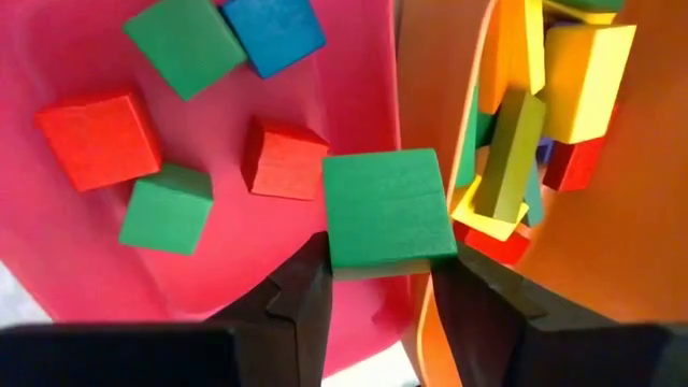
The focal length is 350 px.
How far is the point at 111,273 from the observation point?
15.2 cm

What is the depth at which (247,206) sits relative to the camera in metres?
0.19

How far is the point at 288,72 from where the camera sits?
6.69 inches

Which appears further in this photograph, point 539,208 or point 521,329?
point 539,208

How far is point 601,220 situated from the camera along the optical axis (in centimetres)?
25.1

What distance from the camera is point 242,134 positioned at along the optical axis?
175 mm

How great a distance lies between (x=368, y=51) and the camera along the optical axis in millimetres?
135

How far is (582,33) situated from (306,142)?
14.9 centimetres

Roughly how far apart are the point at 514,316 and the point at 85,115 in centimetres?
14.0

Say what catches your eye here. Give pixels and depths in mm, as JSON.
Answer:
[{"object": "green cube", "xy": [384, 208], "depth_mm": 77}, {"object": "orange bin", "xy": [634, 247], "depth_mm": 237}]

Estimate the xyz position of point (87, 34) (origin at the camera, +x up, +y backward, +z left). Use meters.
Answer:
(0.062, -0.135, 0.098)

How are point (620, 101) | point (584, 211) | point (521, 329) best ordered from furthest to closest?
point (584, 211) > point (620, 101) > point (521, 329)

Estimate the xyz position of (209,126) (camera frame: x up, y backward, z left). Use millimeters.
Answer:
(33, -167, 63)

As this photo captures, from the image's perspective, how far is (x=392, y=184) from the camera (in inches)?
3.10

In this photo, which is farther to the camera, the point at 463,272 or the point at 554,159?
the point at 554,159

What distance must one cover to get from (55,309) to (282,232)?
0.11 meters

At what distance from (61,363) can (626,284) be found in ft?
1.01

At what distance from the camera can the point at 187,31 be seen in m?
0.12
